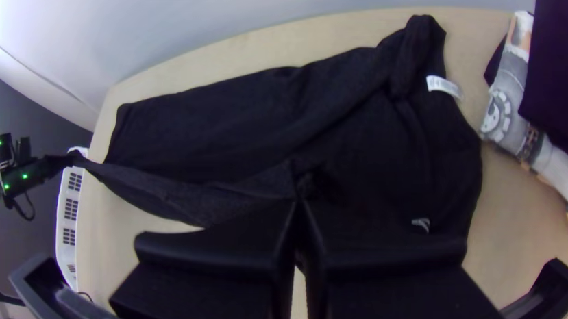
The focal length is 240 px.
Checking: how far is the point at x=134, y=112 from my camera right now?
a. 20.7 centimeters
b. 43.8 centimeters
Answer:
b
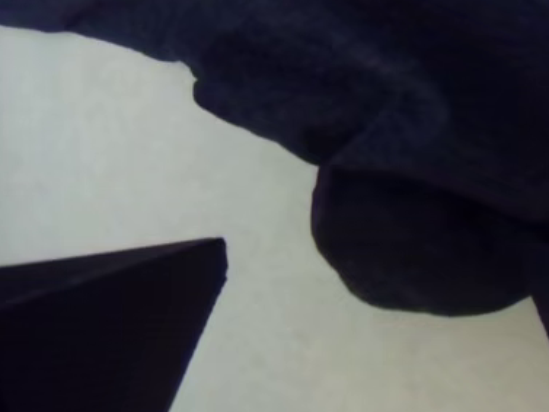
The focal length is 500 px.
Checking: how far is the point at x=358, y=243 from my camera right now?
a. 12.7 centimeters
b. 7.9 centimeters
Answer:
a
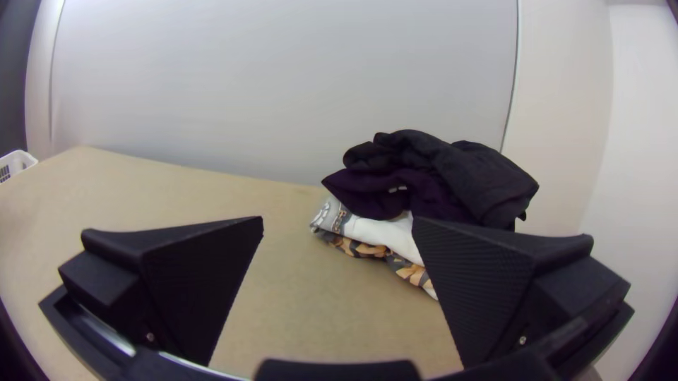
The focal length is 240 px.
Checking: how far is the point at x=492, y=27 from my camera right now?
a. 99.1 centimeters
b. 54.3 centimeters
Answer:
b
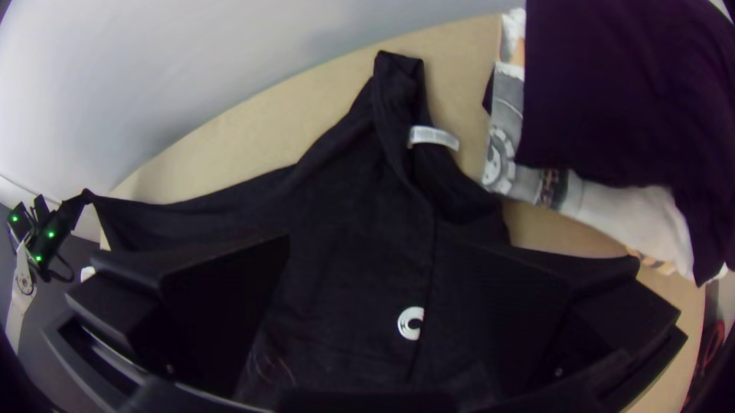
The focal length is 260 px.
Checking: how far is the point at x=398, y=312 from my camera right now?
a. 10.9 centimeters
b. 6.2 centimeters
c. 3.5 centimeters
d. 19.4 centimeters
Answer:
d
